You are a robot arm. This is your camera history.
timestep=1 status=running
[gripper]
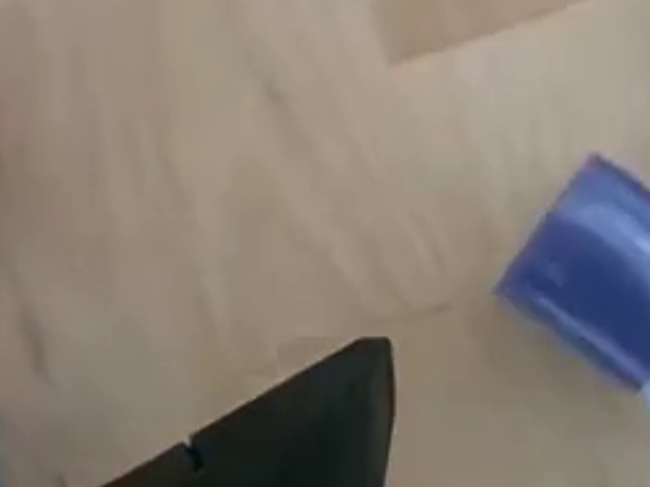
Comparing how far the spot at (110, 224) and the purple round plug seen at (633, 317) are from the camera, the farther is the spot at (110, 224).
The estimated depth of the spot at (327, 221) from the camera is 15.9 cm.
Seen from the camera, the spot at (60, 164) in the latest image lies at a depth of 17.2 cm.
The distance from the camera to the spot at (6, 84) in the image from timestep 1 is 17.5 cm.
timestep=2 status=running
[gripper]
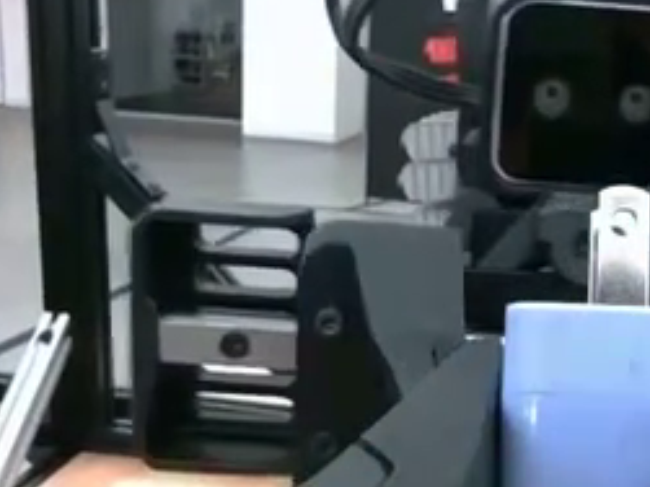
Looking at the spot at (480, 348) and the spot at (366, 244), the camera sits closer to the spot at (480, 348).
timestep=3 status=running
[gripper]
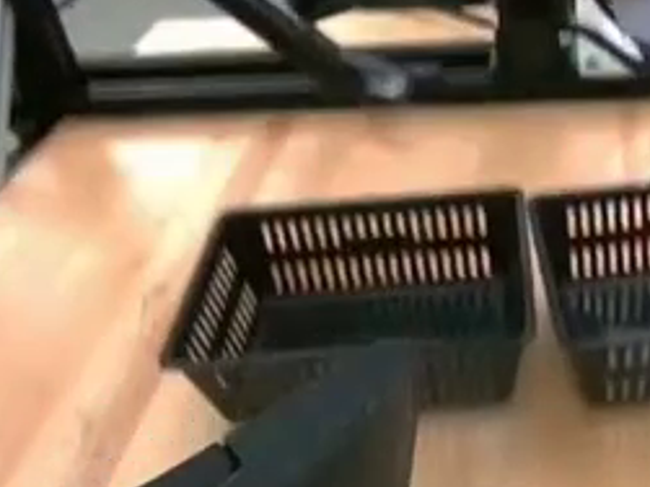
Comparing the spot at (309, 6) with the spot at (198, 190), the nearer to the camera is the spot at (309, 6).
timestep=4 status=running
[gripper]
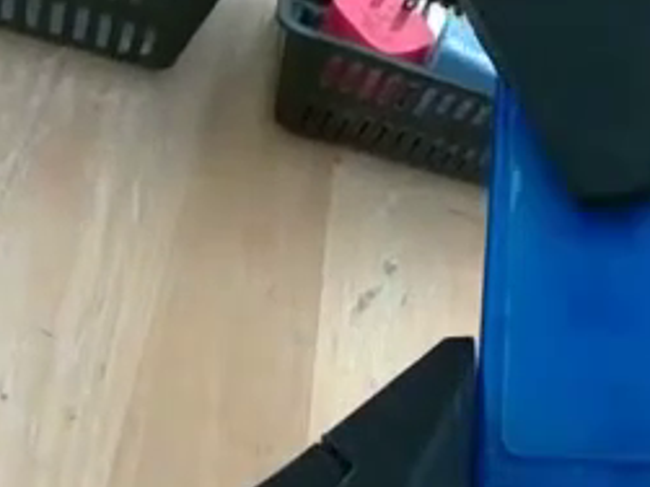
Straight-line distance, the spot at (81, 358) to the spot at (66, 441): 2.3 cm.
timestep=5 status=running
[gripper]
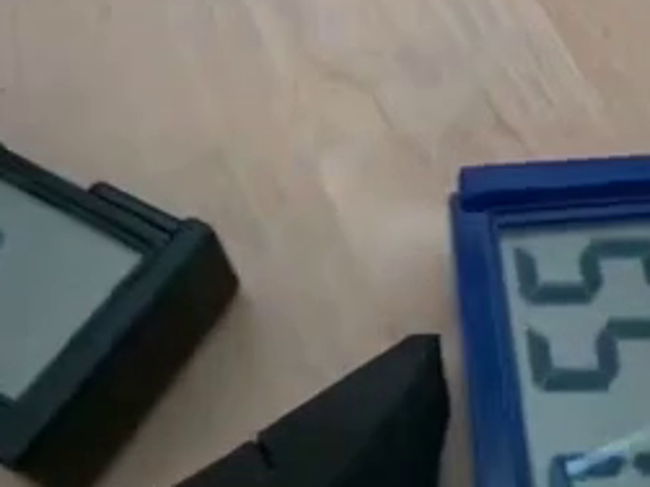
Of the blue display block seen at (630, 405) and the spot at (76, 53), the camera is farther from the spot at (76, 53).
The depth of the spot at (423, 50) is 12.3 cm.
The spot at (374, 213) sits 10.8 cm from the camera.
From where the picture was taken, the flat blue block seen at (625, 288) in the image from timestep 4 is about 9.6 cm away.
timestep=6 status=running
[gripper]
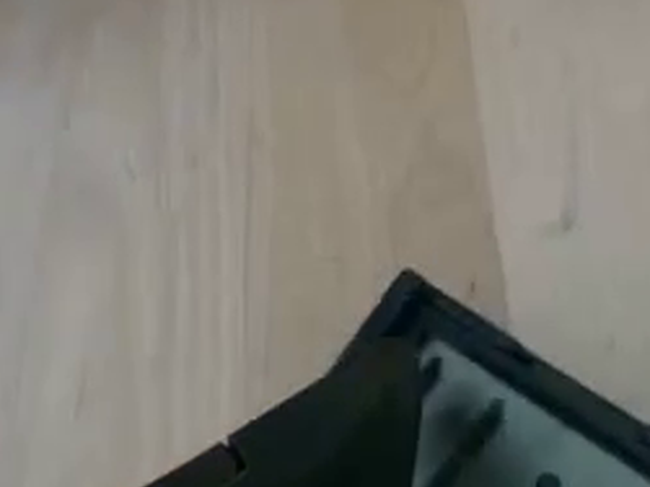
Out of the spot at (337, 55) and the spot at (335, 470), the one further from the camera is the spot at (337, 55).
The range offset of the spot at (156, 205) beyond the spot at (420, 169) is 2.8 cm.
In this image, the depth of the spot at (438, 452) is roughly 11.4 cm.
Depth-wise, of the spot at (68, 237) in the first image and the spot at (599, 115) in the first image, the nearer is the spot at (599, 115) in the first image.
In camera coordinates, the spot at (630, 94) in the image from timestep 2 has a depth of 15.8 cm.
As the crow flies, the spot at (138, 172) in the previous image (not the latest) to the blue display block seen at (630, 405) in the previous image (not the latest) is 7.2 cm.
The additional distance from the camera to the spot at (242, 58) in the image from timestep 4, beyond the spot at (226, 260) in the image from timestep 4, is 6.2 cm.
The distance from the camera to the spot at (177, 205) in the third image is 55.2 cm.
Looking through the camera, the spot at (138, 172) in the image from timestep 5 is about 11.9 cm away.
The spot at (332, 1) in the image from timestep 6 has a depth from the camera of 17.1 cm.
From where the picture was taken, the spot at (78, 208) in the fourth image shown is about 26.1 cm away.
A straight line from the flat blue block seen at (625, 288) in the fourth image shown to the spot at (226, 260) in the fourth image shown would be 18.2 cm long.
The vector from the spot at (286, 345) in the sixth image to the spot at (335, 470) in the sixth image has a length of 6.7 cm.
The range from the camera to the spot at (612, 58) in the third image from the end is 8.9 cm.
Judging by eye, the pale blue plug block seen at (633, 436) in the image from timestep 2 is 8.2 cm from the camera.
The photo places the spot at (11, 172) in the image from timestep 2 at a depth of 502.9 cm.
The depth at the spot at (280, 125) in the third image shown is 61.2 cm.
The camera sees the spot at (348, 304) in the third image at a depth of 44.0 cm.
